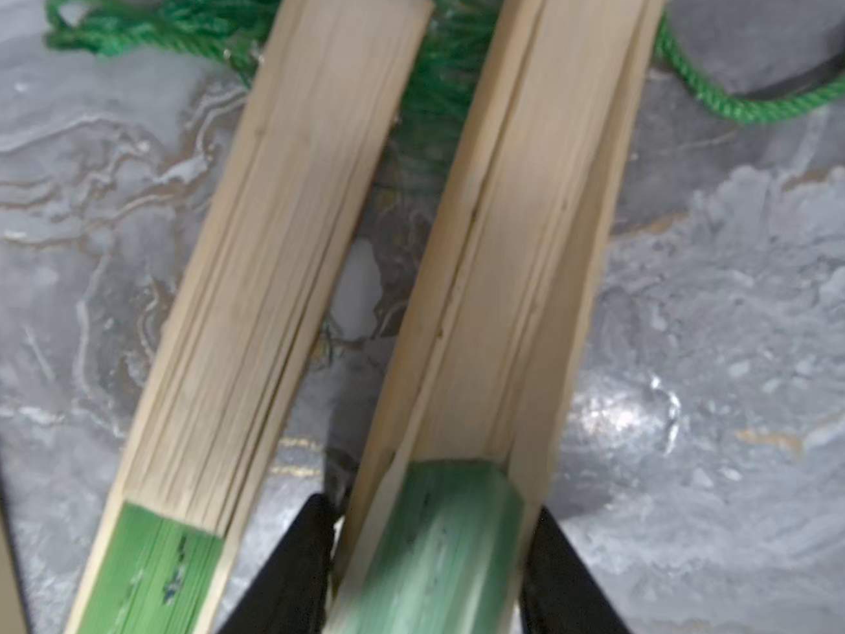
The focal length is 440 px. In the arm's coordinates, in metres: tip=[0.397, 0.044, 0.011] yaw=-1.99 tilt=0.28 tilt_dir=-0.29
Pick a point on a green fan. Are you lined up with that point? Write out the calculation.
Green fan: pixel (509, 228)
Going straight down, the gripper lands at: (431, 522)
Offset right in the image ≈ 0.013 m
Offset up in the image ≈ 0.062 m
Image right, in the arm's axes = (cos(yaw), sin(yaw)) = (cos(-1.99), sin(-1.99)) = (-0.407, -0.913)
Image up, in the arm's axes = (-sin(yaw), cos(yaw)) = (0.913, -0.407)
Move = offset right · image right + offset up · image up = 0.013 · (-0.407, -0.913) + 0.062 · (0.913, -0.407) = (0.051, -0.037) m
New position = tip + move = (0.397, 0.044) + (0.051, -0.037) = (0.448, 0.007) m
Length of the move = √(0.051² + (-0.037)²) = 0.063 m
Lined up (within 0.02 m)? 0.063 ≥ 0.02, so no
